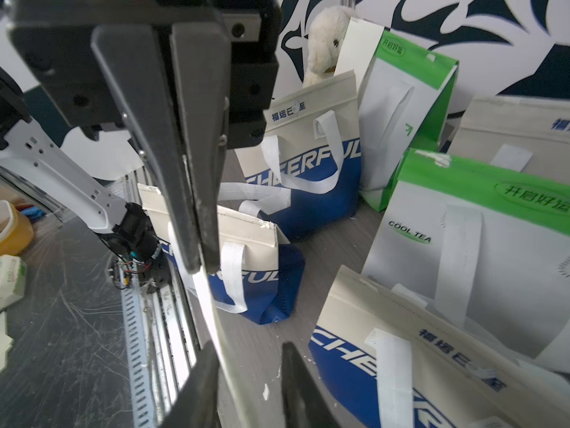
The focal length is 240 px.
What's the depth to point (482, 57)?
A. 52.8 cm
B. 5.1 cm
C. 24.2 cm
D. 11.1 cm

A. 52.8 cm

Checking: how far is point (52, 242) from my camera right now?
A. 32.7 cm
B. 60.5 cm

B. 60.5 cm

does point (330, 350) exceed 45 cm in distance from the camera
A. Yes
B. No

B. No

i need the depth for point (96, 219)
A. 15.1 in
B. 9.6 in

A. 15.1 in

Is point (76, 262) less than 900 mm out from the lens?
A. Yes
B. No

A. Yes

